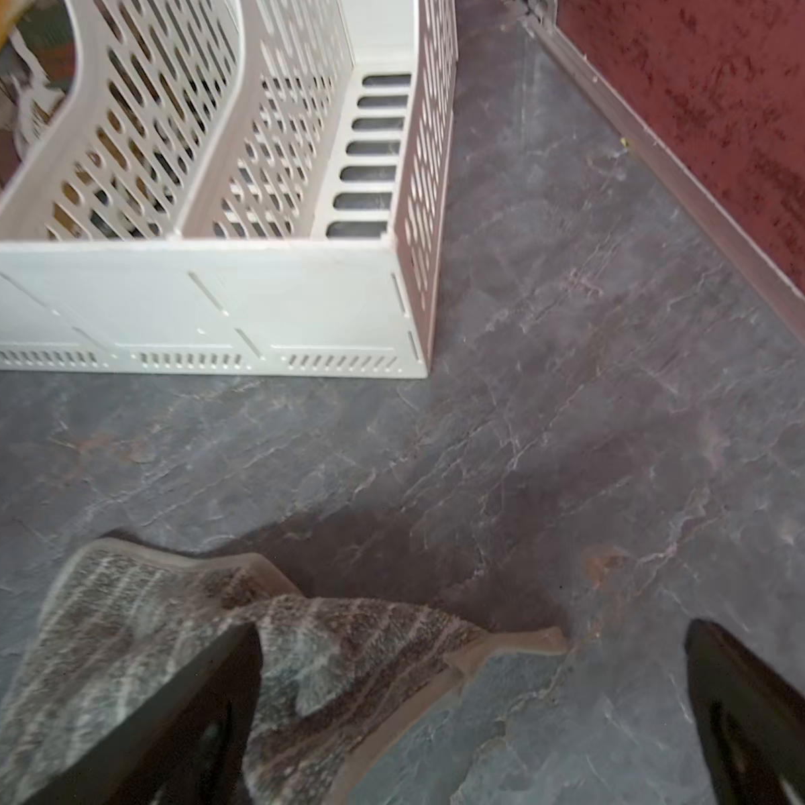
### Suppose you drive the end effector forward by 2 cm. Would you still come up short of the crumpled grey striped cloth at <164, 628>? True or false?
true

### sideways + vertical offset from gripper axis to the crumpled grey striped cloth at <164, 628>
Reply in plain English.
The alignment correction needed for the crumpled grey striped cloth at <164, 628> in the gripper frame is 100 mm to the left and 43 mm down.

